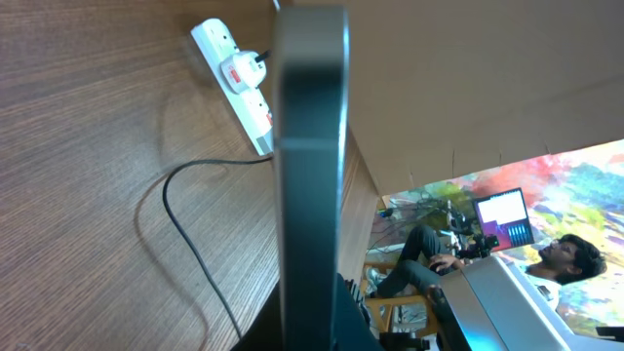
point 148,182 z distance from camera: 12.8 in.
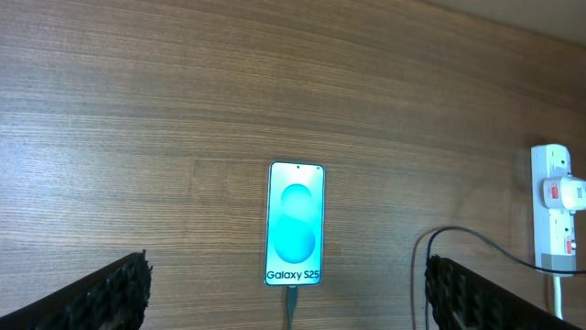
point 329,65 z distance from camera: 16.1 in.
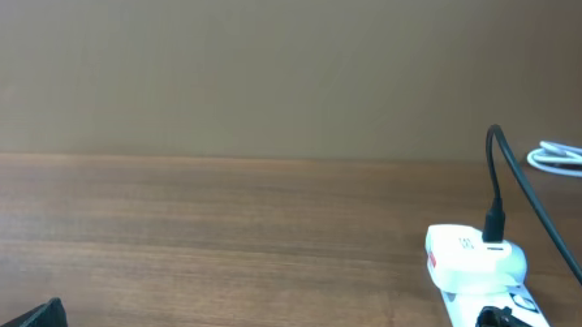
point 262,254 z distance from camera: 16.8 in.
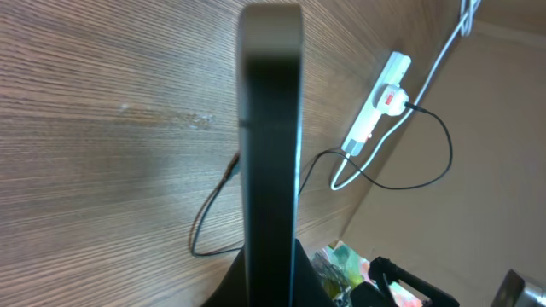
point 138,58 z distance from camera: 7.6 in.
